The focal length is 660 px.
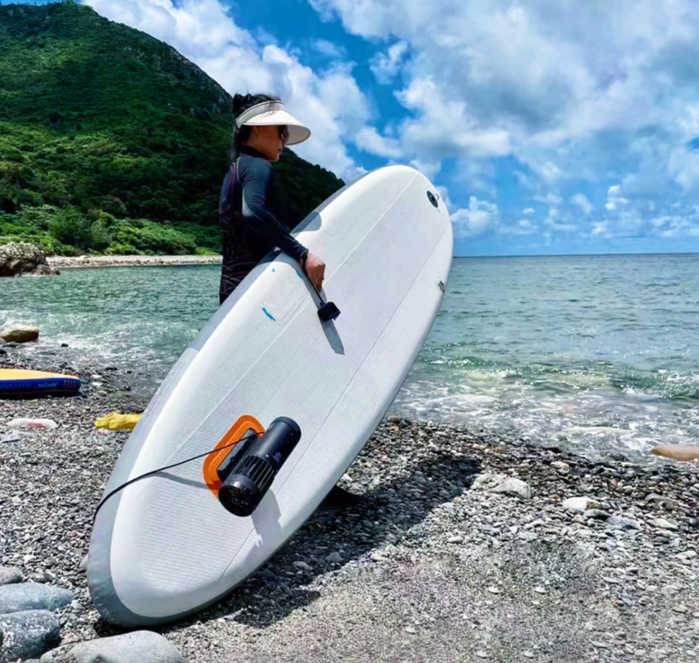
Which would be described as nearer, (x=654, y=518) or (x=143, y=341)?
(x=654, y=518)

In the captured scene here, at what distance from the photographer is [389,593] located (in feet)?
9.45

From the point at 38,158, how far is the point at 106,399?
212 ft

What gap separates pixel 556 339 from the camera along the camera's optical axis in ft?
41.9

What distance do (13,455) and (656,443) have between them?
5.21 meters

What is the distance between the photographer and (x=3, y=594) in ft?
8.07

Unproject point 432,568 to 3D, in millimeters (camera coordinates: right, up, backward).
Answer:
(395, -1124, -3129)

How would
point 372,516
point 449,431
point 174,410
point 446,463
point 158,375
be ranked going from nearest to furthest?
point 174,410
point 372,516
point 446,463
point 449,431
point 158,375

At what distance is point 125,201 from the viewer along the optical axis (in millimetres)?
60562

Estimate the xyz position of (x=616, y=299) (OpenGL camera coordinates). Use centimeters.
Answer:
(916, 109, -2258)

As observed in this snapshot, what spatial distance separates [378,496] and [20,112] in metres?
87.1

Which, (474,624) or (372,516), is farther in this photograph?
(372,516)

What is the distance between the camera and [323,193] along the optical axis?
70.2 metres

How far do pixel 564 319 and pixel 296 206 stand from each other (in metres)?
13.8

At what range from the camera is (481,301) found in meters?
23.8

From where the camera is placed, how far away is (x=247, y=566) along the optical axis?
2.79 m

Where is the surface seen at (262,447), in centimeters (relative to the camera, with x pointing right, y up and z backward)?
(-38, -50, -286)

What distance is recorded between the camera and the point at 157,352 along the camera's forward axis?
11.0 m

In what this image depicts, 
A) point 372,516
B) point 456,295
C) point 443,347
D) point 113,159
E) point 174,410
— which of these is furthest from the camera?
point 113,159

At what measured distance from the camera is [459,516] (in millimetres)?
3779

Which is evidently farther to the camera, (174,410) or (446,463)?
(446,463)

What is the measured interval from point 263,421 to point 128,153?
7279 cm

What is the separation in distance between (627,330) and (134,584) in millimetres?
13496
